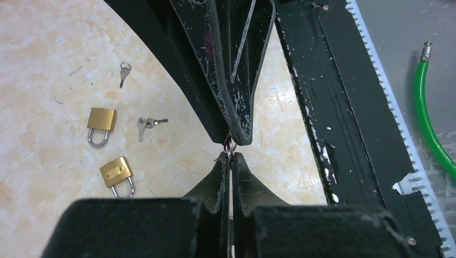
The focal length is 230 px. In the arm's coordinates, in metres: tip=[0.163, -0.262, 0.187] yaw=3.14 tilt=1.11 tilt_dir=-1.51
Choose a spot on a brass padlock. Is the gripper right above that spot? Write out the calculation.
Brass padlock: at (116, 172)
Going straight down, the gripper lands at: (247, 173)
Gap right in the picture: about -0.179 m
Gap up in the picture: about 0.001 m
Picture right, in the arm's axes = (cos(yaw), sin(yaw)) = (cos(3.14), sin(3.14)) = (-1.000, 0.002)
Picture up, in the arm's axes = (-sin(yaw), cos(yaw)) = (-0.002, -1.000)
Move = gap right * picture right + gap up * picture up = -0.179 * (-1.000, 0.002) + 0.001 * (-0.002, -1.000) = (0.179, -0.001) m
New position = tip + move = (0.163, -0.262) + (0.179, -0.001) = (0.342, -0.263) m
Distance to move = sqrt(0.179^2 + (-0.001)^2) = 0.179 m
Lined up (within 0.02 m)? 0.179 >= 0.02, so no
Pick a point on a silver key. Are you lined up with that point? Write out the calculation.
Silver key: at (126, 68)
Going straight down, the gripper lands at: (247, 173)
Gap right in the picture: about -0.190 m
Gap up in the picture: about 0.164 m
Picture right, in the arm's axes = (cos(yaw), sin(yaw)) = (cos(3.14), sin(3.14)) = (-1.000, 0.002)
Picture up, in the arm's axes = (-sin(yaw), cos(yaw)) = (-0.002, -1.000)
Move = gap right * picture right + gap up * picture up = -0.190 * (-1.000, 0.002) + 0.164 * (-0.002, -1.000) = (0.190, -0.164) m
New position = tip + move = (0.163, -0.262) + (0.190, -0.164) = (0.353, -0.426) m
Distance to move = sqrt(0.190^2 + (-0.164)^2) = 0.251 m
Lined up (within 0.02 m)? 0.251 >= 0.02, so no
